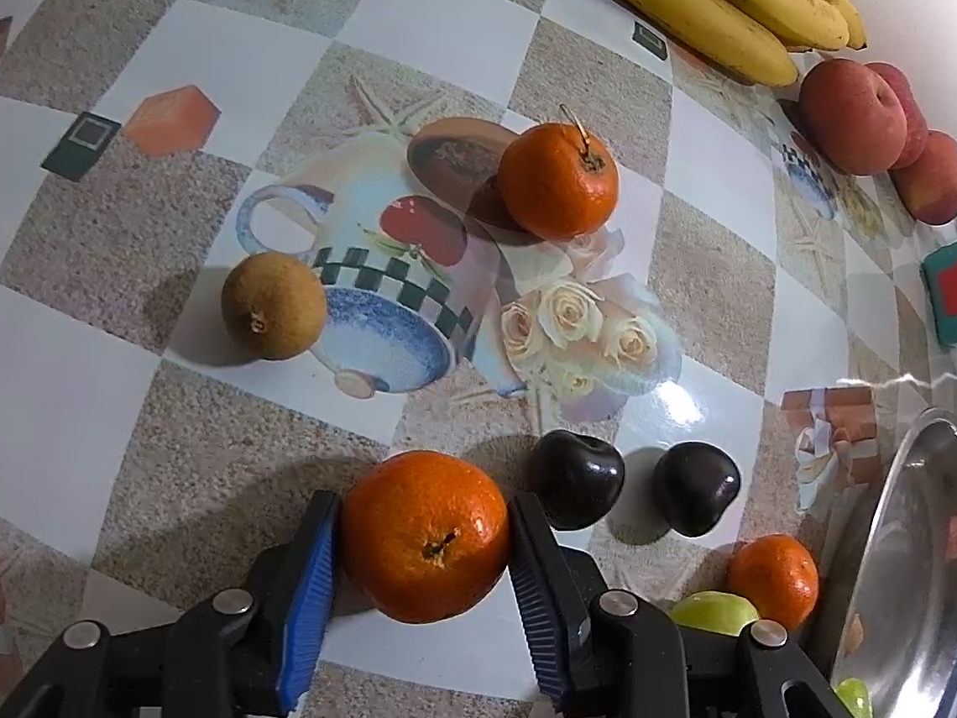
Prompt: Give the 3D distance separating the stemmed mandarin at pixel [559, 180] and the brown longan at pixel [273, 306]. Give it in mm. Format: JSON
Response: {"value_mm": 83}

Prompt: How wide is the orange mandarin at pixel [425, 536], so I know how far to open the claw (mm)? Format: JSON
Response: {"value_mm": 36}

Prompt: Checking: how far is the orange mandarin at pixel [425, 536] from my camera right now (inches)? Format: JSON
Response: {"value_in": 3.9}

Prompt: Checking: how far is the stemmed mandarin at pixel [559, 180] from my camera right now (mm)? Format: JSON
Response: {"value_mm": 131}

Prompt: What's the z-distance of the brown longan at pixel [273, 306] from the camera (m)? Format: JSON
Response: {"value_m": 0.114}

